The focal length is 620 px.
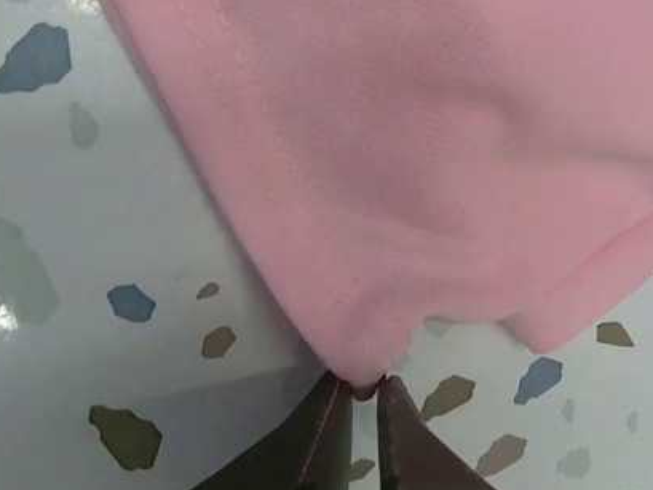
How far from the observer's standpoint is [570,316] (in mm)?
165

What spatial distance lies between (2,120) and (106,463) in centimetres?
7.4

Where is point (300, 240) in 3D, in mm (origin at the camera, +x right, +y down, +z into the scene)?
(-5, -1, 138)

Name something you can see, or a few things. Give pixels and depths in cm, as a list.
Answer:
- pale pink t-shirt (484, 104): 13.1 cm

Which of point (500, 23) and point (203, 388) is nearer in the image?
point (500, 23)

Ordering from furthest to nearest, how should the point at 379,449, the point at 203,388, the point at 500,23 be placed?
1. the point at 203,388
2. the point at 500,23
3. the point at 379,449

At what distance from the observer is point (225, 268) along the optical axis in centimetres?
14.0

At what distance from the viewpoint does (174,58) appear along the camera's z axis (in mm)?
124

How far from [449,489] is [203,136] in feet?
0.274

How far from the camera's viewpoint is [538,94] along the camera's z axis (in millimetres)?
130

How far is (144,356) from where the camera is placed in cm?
13.8

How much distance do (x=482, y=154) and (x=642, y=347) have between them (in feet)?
0.339

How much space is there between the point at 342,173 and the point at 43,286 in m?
0.064

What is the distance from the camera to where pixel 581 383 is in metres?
0.186

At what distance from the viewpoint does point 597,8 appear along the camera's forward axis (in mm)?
131

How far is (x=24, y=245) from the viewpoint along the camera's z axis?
126 millimetres

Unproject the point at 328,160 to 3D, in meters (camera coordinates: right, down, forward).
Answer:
(0.001, -0.018, 0.134)

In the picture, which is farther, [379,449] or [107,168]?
[107,168]
